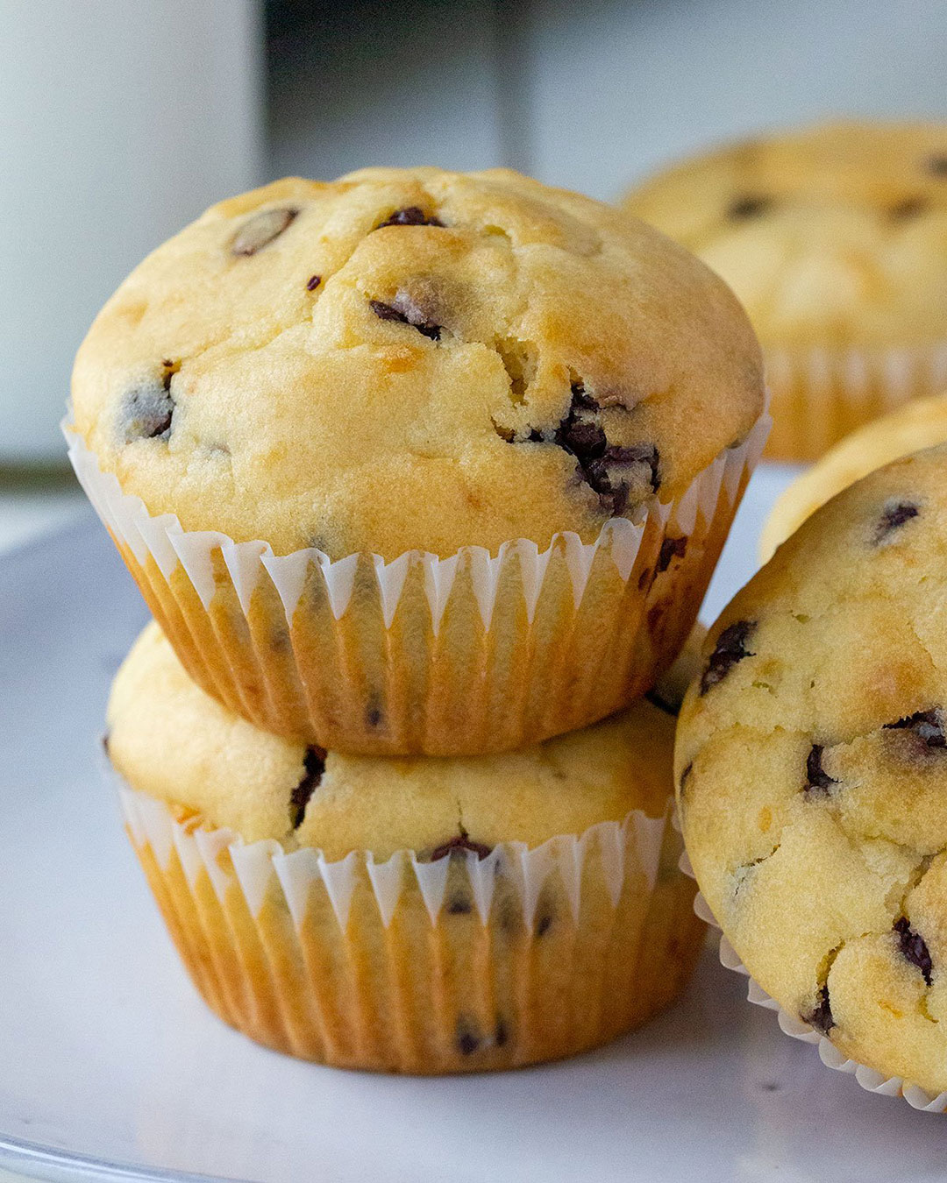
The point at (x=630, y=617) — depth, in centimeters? Measured from the camera, the point at (x=630, y=617) is 24.8 centimeters away.
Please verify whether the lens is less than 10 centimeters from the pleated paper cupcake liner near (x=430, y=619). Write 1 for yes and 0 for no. 0
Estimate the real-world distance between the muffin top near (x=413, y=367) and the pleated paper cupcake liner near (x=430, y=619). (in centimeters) The Euclidean distance from the muffin top near (x=413, y=367) to the pleated paper cupcake liner near (x=430, y=619) measures 2.7 centimeters.
